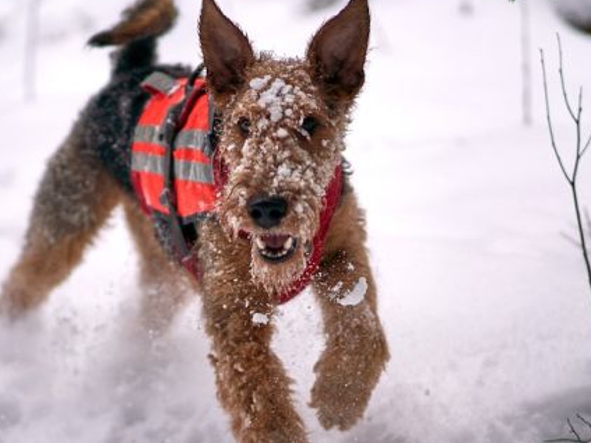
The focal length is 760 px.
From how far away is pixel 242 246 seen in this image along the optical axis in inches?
111

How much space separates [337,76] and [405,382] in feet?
4.51

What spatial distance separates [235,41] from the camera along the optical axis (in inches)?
110

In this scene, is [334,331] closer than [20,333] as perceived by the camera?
Yes

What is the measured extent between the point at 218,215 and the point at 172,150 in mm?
523

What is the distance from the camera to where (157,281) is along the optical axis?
443 cm

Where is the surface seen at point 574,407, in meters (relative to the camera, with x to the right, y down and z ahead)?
(1.07, 0.71, 2.96)

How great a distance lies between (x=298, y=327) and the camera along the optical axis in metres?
3.51

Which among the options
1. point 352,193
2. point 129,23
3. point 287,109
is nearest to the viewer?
point 287,109

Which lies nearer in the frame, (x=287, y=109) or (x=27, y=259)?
(x=287, y=109)

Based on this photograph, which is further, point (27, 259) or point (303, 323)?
point (27, 259)

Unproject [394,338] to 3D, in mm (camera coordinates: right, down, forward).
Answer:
(478, 573, 3715)

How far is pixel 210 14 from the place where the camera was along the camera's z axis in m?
2.74

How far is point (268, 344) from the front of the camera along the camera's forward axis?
113 inches

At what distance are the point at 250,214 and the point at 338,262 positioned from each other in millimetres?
644

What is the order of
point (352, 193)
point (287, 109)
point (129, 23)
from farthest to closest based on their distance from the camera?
1. point (129, 23)
2. point (352, 193)
3. point (287, 109)

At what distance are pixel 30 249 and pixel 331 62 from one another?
2311 millimetres

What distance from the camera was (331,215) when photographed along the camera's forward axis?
292cm

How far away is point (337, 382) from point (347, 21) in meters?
1.33

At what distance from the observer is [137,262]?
15.0 feet

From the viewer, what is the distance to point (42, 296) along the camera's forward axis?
14.3ft

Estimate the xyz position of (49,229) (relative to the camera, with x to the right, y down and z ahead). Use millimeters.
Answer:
(-1375, 48, 4171)

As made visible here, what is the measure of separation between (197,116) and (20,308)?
1.93m
